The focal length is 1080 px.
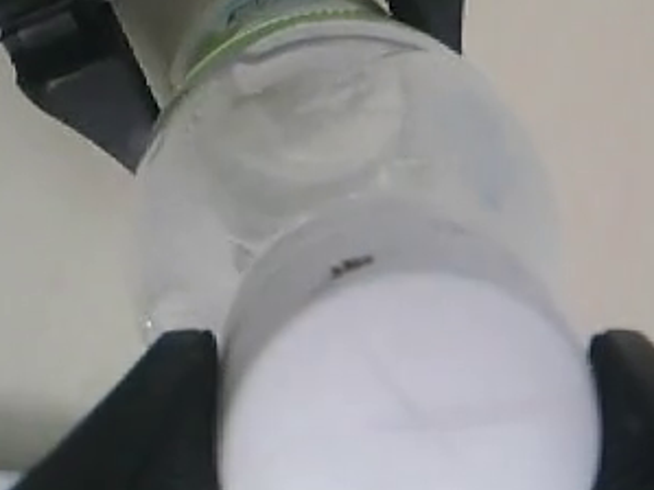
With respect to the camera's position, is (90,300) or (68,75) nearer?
(68,75)

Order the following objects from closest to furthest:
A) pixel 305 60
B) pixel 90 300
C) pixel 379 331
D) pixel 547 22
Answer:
pixel 379 331 < pixel 305 60 < pixel 90 300 < pixel 547 22

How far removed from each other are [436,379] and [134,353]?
23.1cm

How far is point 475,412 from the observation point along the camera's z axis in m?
0.100

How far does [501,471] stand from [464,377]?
0.045 feet

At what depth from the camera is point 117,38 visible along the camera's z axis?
0.851 feet

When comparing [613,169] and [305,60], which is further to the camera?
[613,169]

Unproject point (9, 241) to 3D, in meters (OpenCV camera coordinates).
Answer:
(-0.086, -0.001, 0.303)

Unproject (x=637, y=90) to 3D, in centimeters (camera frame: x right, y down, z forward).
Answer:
(11.4, -5.6, 38.8)

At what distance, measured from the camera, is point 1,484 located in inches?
12.04

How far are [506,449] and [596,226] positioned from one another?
30.8 centimetres

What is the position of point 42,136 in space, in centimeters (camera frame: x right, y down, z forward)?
(-7.8, -3.0, 30.2)

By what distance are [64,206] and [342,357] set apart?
22.1cm

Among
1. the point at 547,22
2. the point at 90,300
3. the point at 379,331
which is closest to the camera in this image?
the point at 379,331

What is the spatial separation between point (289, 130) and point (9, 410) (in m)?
0.183

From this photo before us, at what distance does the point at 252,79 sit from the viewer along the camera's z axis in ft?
0.558

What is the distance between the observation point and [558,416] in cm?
10.2

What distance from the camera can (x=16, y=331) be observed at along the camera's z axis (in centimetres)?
30.7

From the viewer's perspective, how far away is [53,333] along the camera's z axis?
1.023 ft

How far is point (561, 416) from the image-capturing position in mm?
102

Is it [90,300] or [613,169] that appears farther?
[613,169]

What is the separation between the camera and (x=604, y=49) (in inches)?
14.93

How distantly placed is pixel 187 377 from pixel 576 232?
0.299 metres
